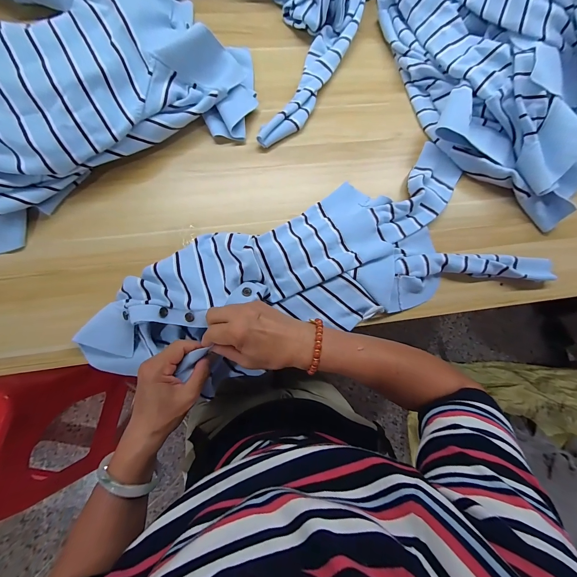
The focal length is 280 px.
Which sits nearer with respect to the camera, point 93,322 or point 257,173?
point 93,322

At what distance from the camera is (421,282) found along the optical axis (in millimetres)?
462

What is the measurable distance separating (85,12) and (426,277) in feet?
2.191

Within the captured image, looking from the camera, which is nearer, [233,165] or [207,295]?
[207,295]

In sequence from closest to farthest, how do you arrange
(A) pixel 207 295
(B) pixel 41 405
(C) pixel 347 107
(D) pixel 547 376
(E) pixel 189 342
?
(E) pixel 189 342 < (A) pixel 207 295 < (C) pixel 347 107 < (B) pixel 41 405 < (D) pixel 547 376

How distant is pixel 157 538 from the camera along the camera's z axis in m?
0.258

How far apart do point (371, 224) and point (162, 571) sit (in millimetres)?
478

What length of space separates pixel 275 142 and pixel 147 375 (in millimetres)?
423

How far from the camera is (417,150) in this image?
0.515 meters

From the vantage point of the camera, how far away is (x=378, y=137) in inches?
19.78

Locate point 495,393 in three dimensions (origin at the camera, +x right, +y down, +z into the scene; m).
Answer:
(0.839, 0.427, 1.116)

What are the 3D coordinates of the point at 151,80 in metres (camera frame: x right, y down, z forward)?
(-0.207, -0.315, 0.415)

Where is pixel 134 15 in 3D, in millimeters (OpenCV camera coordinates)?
(-231, -410, 413)

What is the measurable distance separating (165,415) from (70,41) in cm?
54.3

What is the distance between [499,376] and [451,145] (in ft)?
3.534

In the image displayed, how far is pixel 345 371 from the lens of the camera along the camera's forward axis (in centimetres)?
31.4

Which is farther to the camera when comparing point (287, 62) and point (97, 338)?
point (287, 62)

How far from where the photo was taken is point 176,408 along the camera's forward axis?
308 mm

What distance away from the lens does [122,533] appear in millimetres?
309

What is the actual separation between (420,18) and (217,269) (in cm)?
59.4

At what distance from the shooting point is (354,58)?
529mm

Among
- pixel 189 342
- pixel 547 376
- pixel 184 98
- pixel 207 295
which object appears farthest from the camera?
pixel 547 376

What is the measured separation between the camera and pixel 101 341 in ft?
1.293
